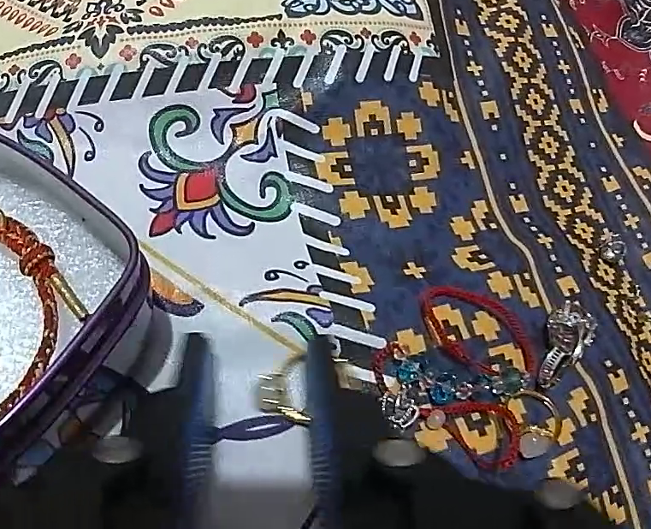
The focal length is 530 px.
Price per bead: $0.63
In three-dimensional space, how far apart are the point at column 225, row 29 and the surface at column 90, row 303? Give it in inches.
Roughly 3.8 inches
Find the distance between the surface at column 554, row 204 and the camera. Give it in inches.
Roughly 7.0 inches
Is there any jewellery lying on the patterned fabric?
Yes, there is.
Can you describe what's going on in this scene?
A gripper with two dark jaws is reaching over a cloth printed with floral and geometric patterns. Jewellery, including rings and a red cord bracelet with beads, lies in a cluster on the right. On the left is part of an open container with a braided cord piece resting on a white lining.
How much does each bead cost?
$0.63
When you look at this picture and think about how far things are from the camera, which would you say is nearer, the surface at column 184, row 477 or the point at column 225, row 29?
The surface at column 184, row 477
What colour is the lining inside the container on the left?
White
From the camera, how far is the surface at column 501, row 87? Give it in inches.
Roughly 7.2 inches
